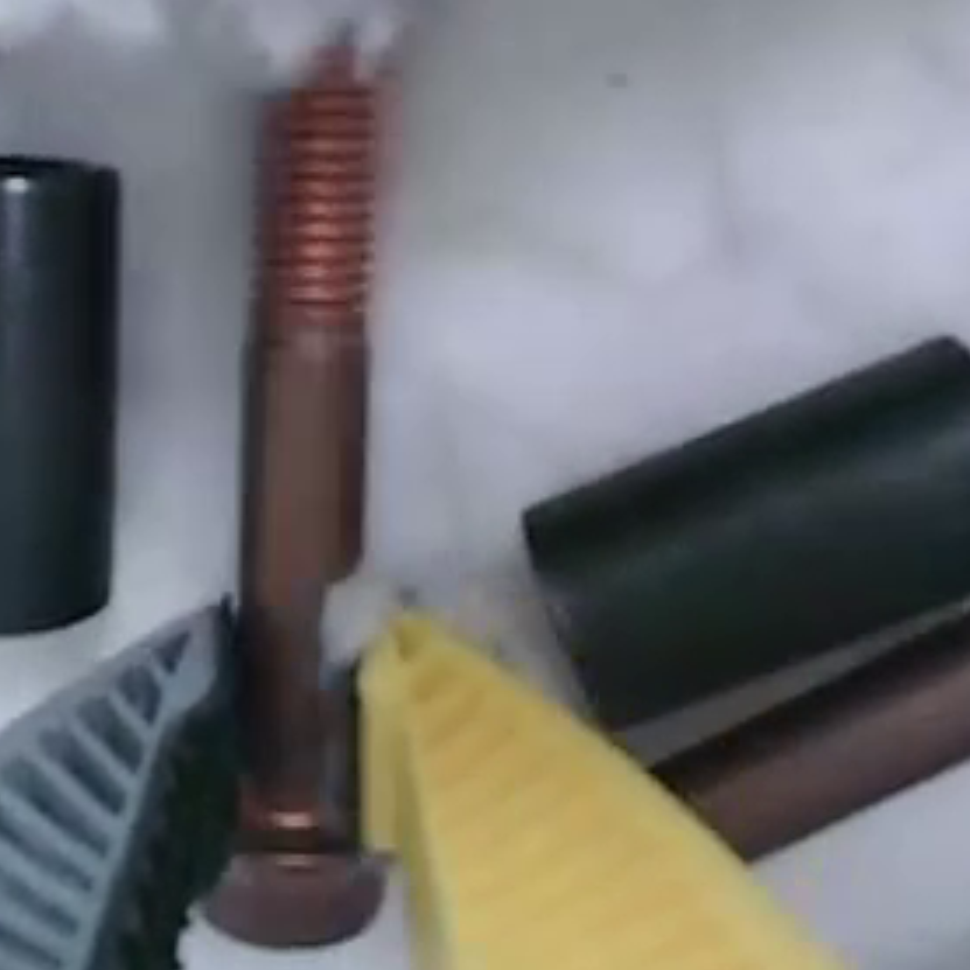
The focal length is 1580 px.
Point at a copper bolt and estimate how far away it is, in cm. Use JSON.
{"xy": [313, 414], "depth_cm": 12.2}
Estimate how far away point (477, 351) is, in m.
0.13
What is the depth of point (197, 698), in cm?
11.5
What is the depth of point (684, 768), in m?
0.12
